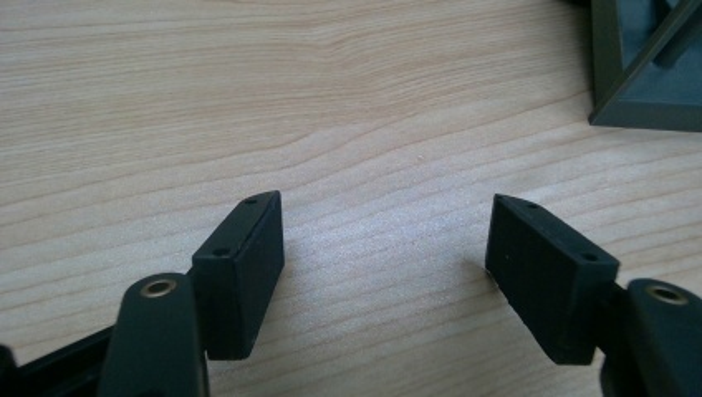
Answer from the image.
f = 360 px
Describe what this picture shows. Two black gripper fingers are held open over a pale wood-grain surface, with part of a dark, angular object in the top right corner.
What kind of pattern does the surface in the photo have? It has a light wood-grain pattern with wavy lines running across it.
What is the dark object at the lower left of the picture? It is one of the black fingers of the gripper.
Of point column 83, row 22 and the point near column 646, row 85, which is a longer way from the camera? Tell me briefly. point column 83, row 22
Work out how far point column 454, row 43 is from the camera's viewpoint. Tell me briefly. Estimated at 6.4 inches.
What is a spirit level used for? It is used to check whether a surface is perfectly horizontal or vertical.
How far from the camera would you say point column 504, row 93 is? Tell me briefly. Around 5.8 inches.
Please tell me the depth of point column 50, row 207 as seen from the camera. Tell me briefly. About 4.6 inches from the camera.
